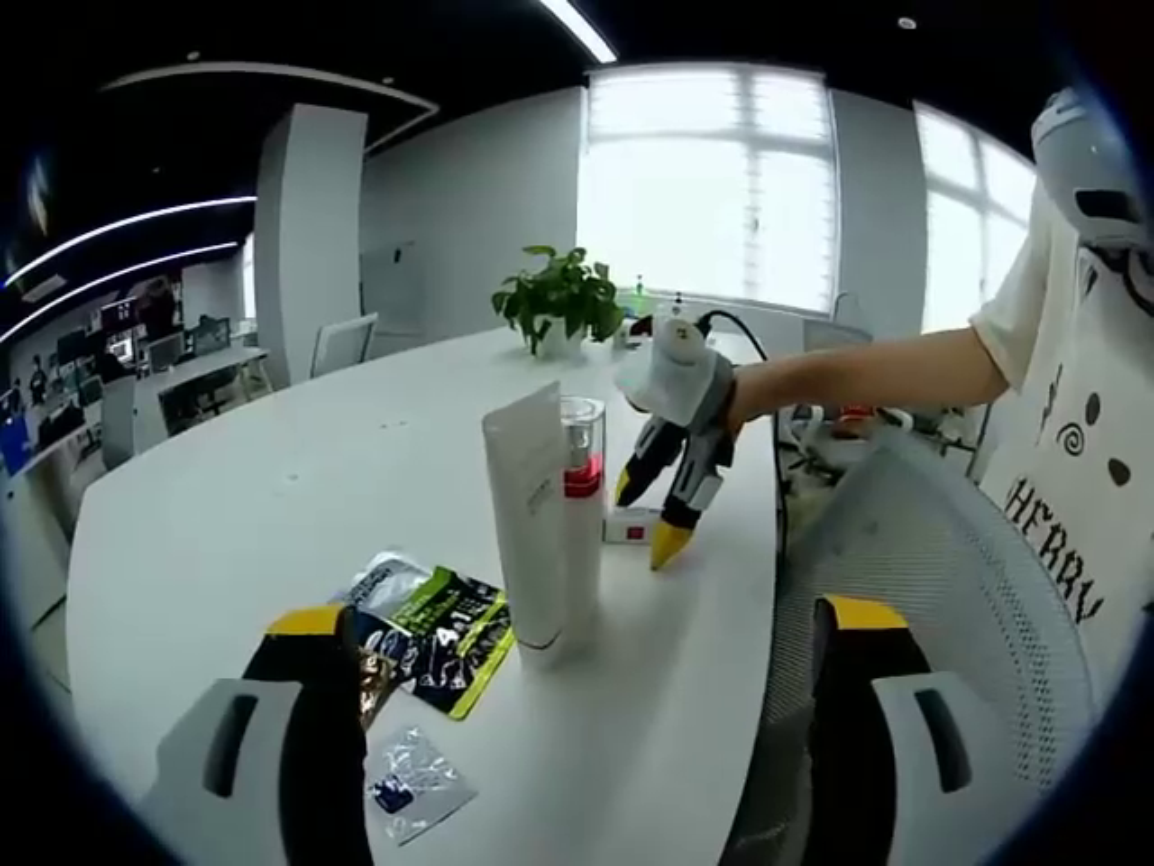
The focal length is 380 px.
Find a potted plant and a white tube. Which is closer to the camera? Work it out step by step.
Potted plant: at (559, 305), depth ≈ 98.5 cm
White tube: at (523, 432), depth ≈ 16.1 cm
Comparison: 16.1 < 98.5
Answer: white tube
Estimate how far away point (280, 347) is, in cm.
199.8
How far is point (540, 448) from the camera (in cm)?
17.4
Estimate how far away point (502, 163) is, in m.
2.328
